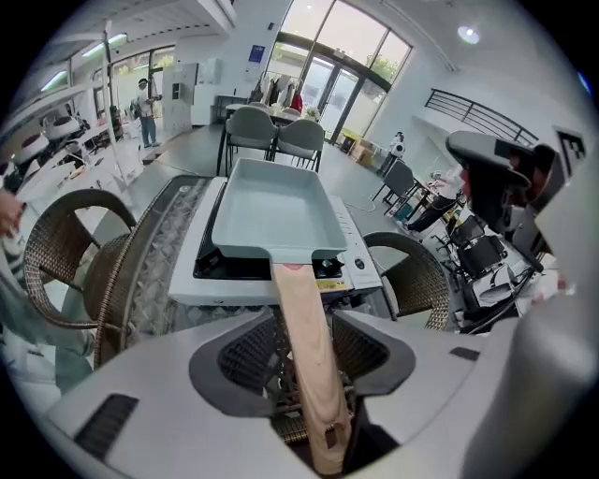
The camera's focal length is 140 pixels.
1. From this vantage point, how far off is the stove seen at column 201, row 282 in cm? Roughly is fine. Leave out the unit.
15
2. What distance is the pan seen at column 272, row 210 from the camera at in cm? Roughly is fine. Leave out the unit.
24
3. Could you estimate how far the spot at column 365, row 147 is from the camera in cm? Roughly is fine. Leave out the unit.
361
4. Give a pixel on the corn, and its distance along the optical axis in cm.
Not in this picture.
